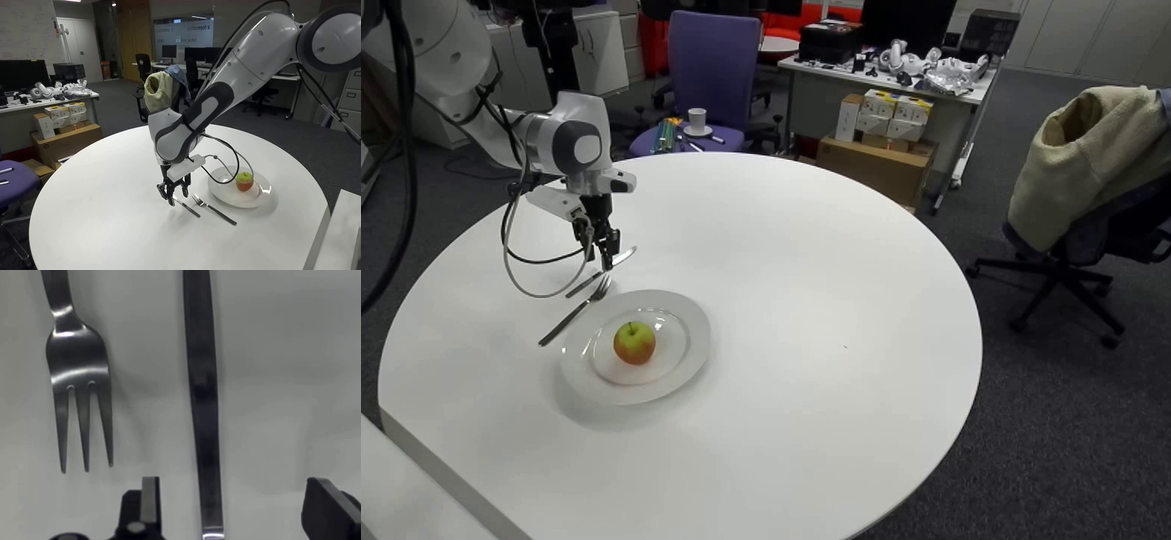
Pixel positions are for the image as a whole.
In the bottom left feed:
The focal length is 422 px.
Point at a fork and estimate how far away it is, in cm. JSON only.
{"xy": [77, 354], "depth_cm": 17.3}
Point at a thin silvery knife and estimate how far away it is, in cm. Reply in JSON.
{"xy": [205, 408], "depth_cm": 17.5}
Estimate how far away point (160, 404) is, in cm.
17.8
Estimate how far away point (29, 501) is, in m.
0.19
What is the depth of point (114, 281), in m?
0.17
